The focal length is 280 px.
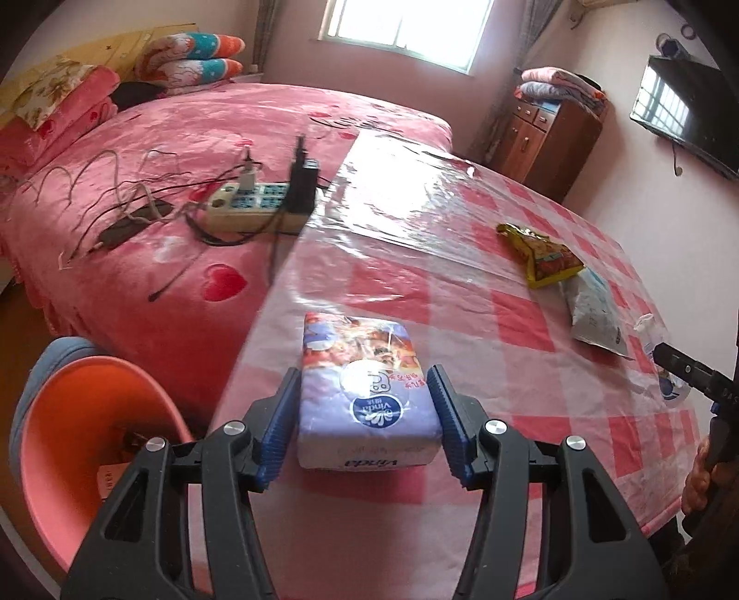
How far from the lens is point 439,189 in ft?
1.113

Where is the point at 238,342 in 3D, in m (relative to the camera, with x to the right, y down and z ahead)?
(-0.118, 0.037, 0.241)

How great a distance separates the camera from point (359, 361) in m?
0.110

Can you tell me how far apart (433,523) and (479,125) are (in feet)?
9.203

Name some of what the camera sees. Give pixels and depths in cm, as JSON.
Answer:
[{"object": "purple tissue pack", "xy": [365, 369], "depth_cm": 10.7}, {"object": "wooden cabinet", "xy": [550, 134], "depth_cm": 112.8}, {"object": "yellow snack bag", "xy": [545, 259], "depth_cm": 23.4}, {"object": "white bag", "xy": [596, 314], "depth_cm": 20.7}, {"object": "pink bed", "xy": [185, 139], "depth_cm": 58.0}, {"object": "power strip", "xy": [254, 208], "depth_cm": 35.4}]

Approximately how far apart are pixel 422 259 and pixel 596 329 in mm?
184

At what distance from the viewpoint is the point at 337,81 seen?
2.051 m

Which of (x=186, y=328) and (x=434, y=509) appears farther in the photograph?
(x=186, y=328)

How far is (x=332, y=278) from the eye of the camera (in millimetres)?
192

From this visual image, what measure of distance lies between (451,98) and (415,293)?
263.5 centimetres

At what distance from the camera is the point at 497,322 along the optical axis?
0.198 meters

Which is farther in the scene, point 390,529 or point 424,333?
point 424,333

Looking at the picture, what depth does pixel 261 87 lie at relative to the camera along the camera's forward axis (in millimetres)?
1308

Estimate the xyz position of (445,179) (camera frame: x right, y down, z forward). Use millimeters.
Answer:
(114, -175, 369)

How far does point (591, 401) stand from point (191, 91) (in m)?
2.077

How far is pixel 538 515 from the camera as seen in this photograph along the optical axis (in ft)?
0.343

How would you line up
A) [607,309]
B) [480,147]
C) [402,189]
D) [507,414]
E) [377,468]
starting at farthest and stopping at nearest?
[480,147] > [402,189] > [607,309] > [507,414] > [377,468]

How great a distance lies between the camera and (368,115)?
95.5 centimetres
